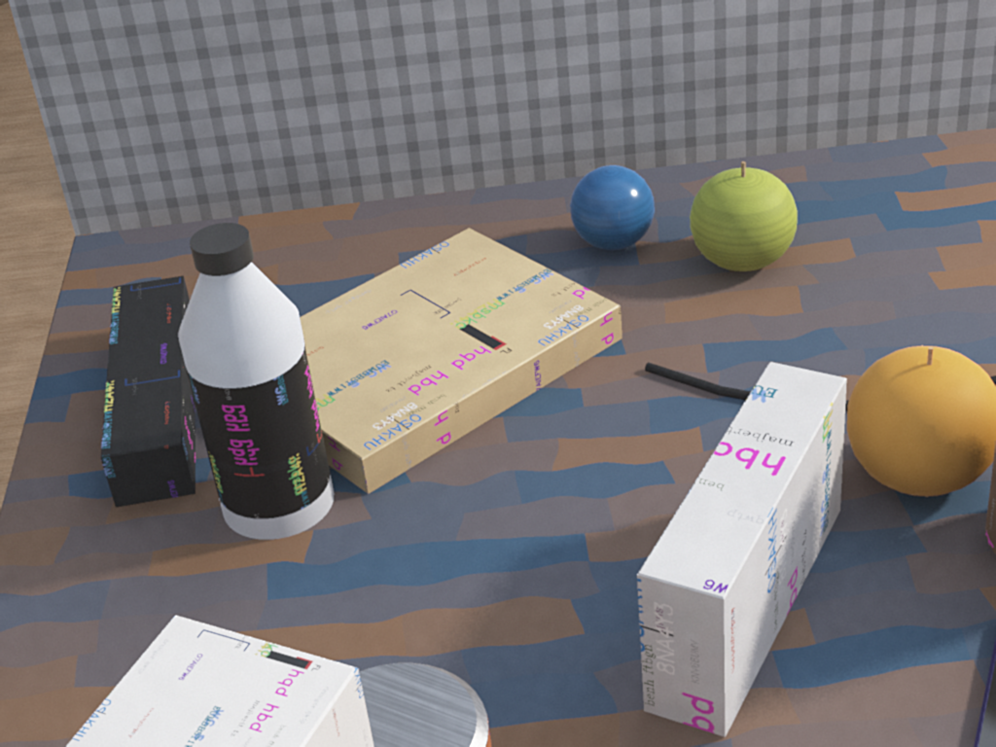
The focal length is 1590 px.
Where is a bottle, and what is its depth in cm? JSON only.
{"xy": [253, 391], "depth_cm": 81.5}
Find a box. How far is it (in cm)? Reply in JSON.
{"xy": [148, 396], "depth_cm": 92.8}
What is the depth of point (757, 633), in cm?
74.5
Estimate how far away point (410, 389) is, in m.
0.930
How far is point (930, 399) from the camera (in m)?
0.810
